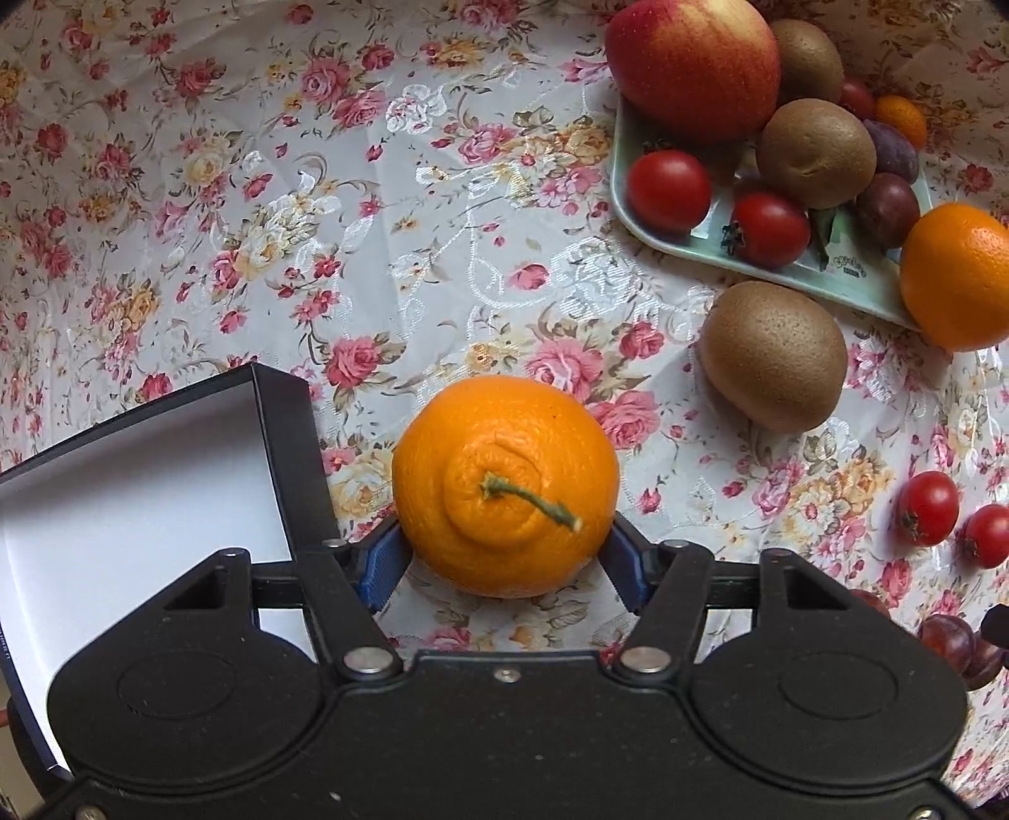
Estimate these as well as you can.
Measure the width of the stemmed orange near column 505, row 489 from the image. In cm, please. Somewhere near 6.1 centimeters.
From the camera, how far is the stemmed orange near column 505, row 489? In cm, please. 10.9 centimeters or so.
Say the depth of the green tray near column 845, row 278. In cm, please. Close to 16.7 centimeters.
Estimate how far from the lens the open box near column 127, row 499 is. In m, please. Maybe 0.172 meters.
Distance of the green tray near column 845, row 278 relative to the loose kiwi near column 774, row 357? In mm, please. roughly 88 millimeters
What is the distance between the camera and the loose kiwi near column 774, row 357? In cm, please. About 13.1 centimeters from the camera.
